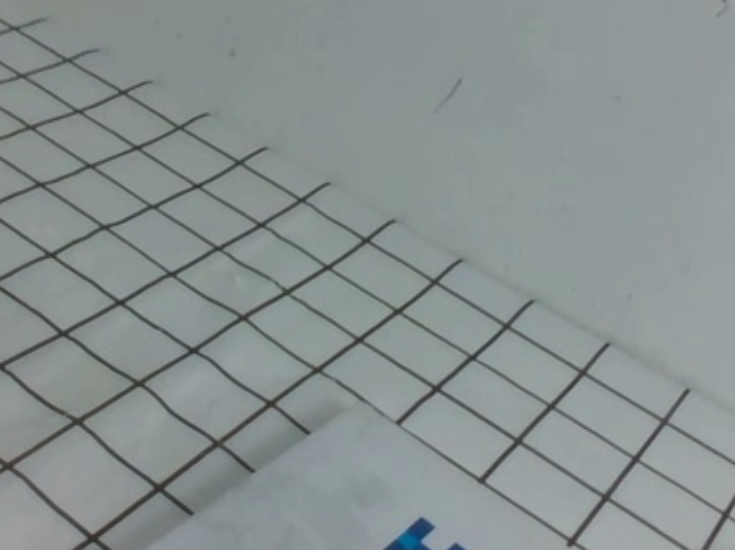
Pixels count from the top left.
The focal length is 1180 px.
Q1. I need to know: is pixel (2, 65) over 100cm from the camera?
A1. No

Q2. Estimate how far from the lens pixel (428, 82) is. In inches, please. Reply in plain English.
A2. The estimated depth of pixel (428, 82) from the camera is 26.0in.

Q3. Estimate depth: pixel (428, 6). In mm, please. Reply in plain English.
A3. Pixel (428, 6) sits 641mm from the camera.

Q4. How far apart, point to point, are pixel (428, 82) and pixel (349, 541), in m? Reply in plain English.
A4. Between pixel (428, 82) and pixel (349, 541), the distance is 0.286m.

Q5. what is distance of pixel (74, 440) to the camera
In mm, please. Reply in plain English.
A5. The distance between the lens and pixel (74, 440) is 490mm.

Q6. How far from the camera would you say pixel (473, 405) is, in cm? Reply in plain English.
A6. In this image, the depth of pixel (473, 405) is roughly 58.8cm.

